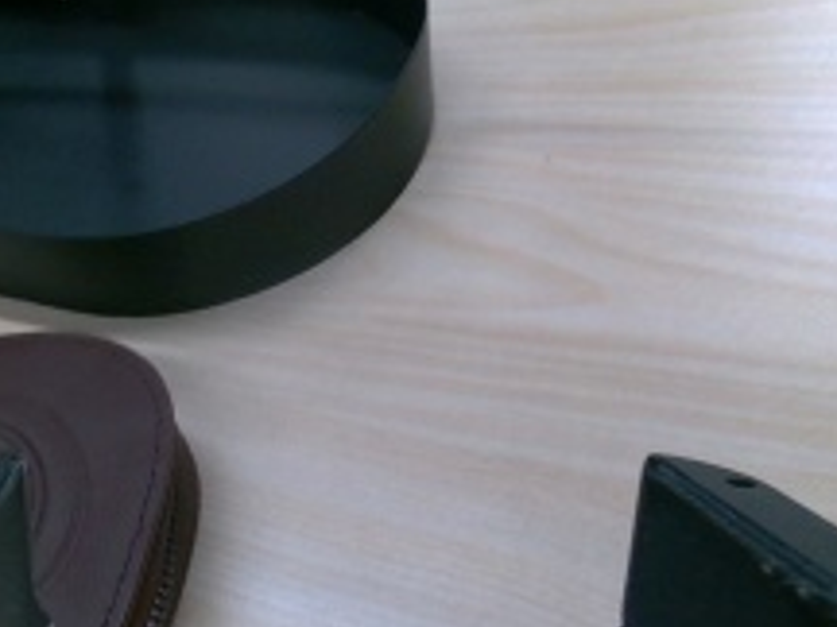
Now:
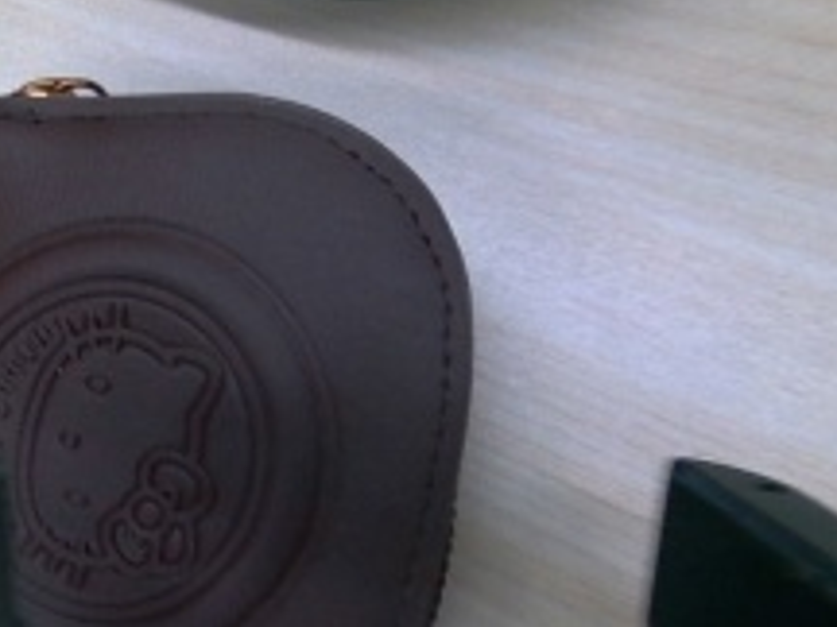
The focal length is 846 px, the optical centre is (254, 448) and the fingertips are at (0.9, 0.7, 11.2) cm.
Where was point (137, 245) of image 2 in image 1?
out of view
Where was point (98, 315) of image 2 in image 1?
out of view
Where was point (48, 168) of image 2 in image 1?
out of view
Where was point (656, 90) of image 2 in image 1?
[307, 347]
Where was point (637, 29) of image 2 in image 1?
[296, 320]
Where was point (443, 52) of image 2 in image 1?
[194, 339]
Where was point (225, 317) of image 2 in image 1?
[30, 437]
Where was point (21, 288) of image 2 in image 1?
out of view
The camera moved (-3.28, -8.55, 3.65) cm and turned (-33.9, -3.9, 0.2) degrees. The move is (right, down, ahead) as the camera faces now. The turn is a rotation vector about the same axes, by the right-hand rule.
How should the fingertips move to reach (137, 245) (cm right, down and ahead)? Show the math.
In image 1: out of view, so can't triangulate
Depth ~ 11.8 cm
Right of the camera = (x - centre x) * depth / focal length = (137 - 254) * 11.8 / 846 = -1.6 cm
Down from the camera = (y - centre y) * depth / focal length = (245 - 448) * 11.8 / 846 = -2.8 cm
From the fingertips = (right, down, depth) - fingertips = (-1.6, -2.8, 11.8) - (0.9, 0.7, 11.2) = (-2.5, -3.5, 0.6) cm
Between the fingers? no
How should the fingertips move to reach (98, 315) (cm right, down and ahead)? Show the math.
In image 1: out of view, so can't triangulate
Depth ~ 11.9 cm
Right of the camera = (x - centre x) * depth / focal length = (98 - 254) * 11.9 / 846 = -2.2 cm
Down from the camera = (y - centre y) * depth / focal length = (315 - 448) * 11.9 / 846 = -1.9 cm
From the fingertips = (right, down, depth) - fingertips = (-2.2, -1.9, 11.9) - (0.9, 0.7, 11.2) = (-3.1, -2.6, 0.7) cm
Between the fingers? no
